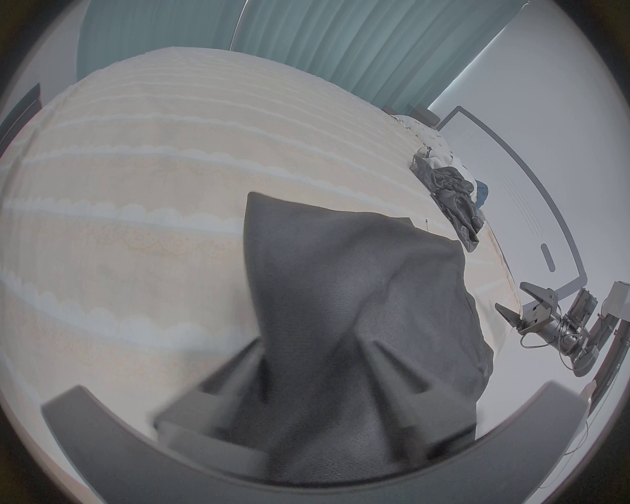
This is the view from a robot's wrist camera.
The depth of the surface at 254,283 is 11 centimeters.
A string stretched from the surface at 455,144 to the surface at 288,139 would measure 148 centimeters.
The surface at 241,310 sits 9 centimeters from the camera.
